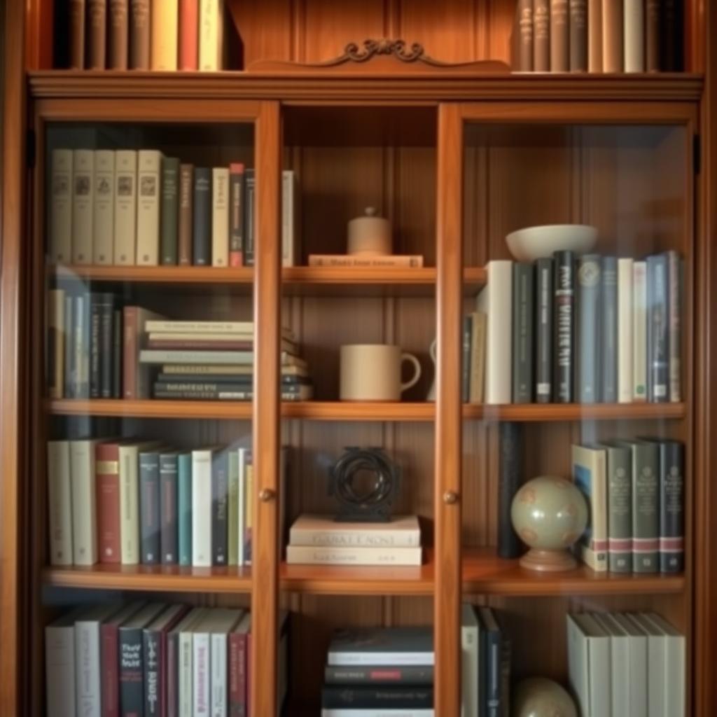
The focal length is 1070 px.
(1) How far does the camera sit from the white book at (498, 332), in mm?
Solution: roughly 1885 mm
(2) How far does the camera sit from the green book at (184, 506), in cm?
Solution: roughly 192.1 cm
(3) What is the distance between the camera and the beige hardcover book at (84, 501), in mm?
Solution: roughly 1913 mm
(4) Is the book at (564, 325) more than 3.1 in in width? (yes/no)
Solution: no
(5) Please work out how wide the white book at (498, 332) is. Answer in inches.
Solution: roughly 1.7 in
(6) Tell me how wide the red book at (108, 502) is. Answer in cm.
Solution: roughly 3.9 cm
